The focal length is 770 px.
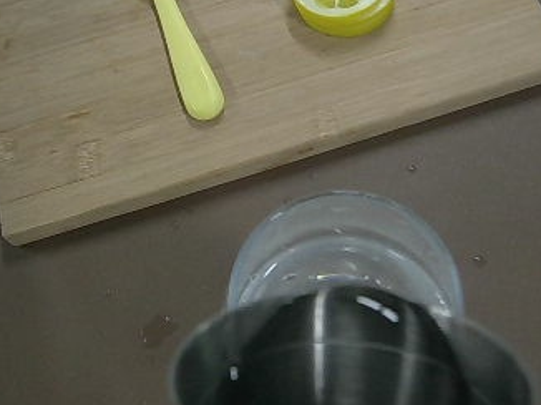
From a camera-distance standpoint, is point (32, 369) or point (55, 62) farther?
point (55, 62)

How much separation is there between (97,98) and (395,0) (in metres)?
0.184

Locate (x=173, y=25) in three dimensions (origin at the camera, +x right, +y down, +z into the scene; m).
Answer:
(-0.057, -0.104, 0.448)

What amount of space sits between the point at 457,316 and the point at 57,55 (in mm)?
308

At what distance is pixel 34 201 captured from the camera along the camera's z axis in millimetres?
422

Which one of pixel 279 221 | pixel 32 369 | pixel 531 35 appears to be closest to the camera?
pixel 279 221

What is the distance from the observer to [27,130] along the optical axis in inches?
17.22

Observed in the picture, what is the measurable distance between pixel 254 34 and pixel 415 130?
10.9 centimetres

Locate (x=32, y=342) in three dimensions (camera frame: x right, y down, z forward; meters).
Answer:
(-0.125, 0.073, 0.410)

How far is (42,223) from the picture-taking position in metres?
0.417

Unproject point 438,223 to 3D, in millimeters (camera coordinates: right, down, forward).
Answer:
(90, 11, 416)

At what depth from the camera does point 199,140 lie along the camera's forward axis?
427 mm

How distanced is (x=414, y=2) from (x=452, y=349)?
9.64 inches

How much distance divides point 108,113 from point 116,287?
3.89 inches

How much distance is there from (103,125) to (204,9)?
0.094m

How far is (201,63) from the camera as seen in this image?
436mm

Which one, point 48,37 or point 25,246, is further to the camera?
point 48,37

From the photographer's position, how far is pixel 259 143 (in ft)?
1.390

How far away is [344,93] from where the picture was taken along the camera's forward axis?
43.1 centimetres

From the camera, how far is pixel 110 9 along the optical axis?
1.522ft

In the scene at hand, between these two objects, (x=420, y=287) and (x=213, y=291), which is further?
(x=213, y=291)

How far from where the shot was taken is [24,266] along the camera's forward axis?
42.6 cm

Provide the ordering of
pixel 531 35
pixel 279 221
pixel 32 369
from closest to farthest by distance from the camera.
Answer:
pixel 279 221, pixel 32 369, pixel 531 35
